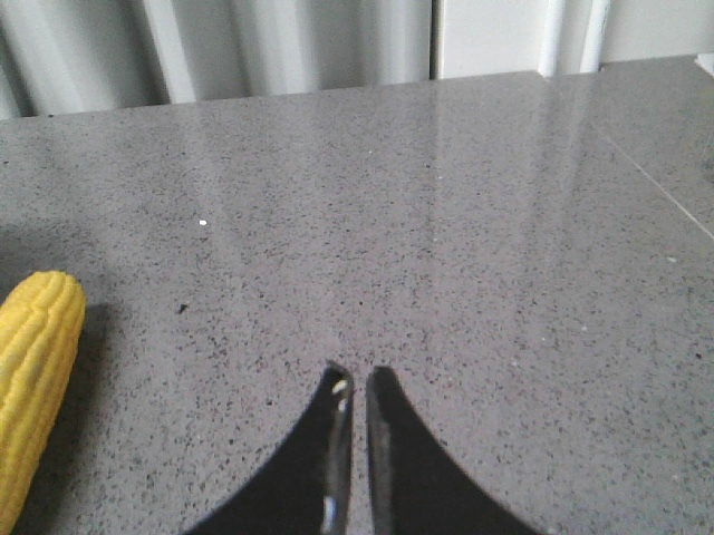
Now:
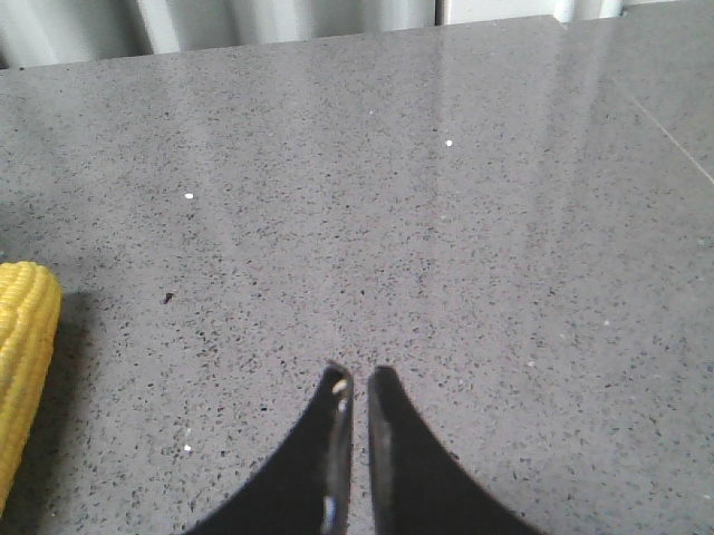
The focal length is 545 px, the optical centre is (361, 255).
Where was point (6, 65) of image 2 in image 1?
[36, 112]
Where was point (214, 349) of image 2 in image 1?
[224, 352]
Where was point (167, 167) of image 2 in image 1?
[183, 198]
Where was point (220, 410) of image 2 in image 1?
[229, 405]
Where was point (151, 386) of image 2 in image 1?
[165, 384]
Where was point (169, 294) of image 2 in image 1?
[183, 306]
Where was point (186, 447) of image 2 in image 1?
[197, 436]
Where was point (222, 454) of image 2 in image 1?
[230, 442]
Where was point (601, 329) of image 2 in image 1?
[579, 333]
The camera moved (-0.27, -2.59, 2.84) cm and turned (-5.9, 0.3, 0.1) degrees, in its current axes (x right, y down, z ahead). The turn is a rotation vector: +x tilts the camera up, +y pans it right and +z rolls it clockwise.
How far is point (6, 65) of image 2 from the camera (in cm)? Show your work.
Same point in image 1: (36, 112)
Lens distortion: small
Without the rotation = (36, 112) rotated by (5.9, -0.3, -0.1) degrees = (21, 50)
Shift in x = 21 - 6 = 15 px
Pixels from centre = 21 - 361 = -340 px
Depth = (focal length × move right - pixels from centre × move ahead) / shift = (545 × (-0.27) - (-340) × 2.84) / 15 = (-147.15 - (-965.6)) / 15 = 818.45 / 15 = 54.6 cm
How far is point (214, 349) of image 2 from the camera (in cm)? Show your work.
Same point in image 1: (224, 352)
Lens distortion: small
Without the rotation = (224, 352) rotated by (5.9, -0.3, -0.1) degrees = (223, 295)
Shift in y = 295 - 349 = -54 px
Pixels from centre = 295 - 255 = 40 px
Depth = (focal length × move down - pixels from centre × move ahead) / shift = (545 × (-2.59) - 40 × 2.84) / (-54) = (-1411.55 - 113.6) / (-54) = -1525.15 / (-54) = 28.2 cm
